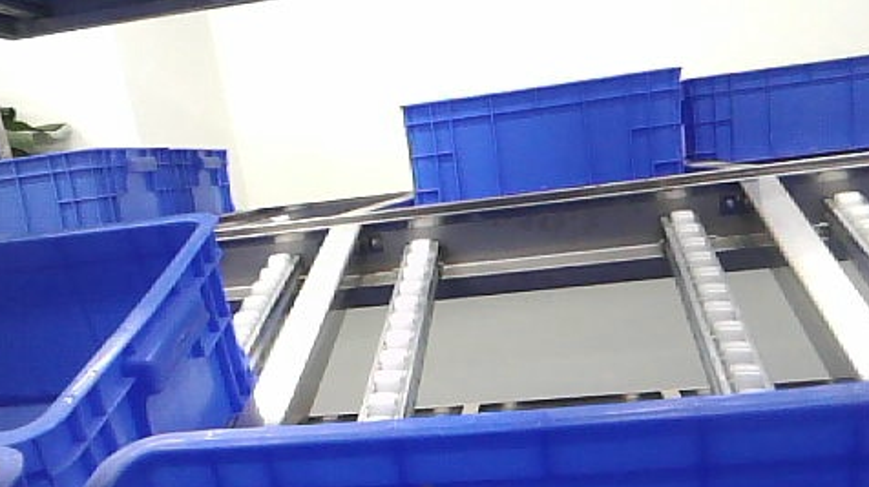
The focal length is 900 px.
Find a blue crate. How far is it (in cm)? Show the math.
Location: (601, 130)
Opposite edges: (412, 157), (677, 120)
Size in the image = sqrt((677 - 412)^2 + (157 - 120)^2) = 268 px
True size ≈ 41.9 cm
Distance from the camera = focal length * true size / size in the image = 900 * 41.9 / 268 = 140.7 cm
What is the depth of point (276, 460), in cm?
43.9
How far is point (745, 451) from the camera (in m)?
0.408
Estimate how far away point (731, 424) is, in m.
0.402
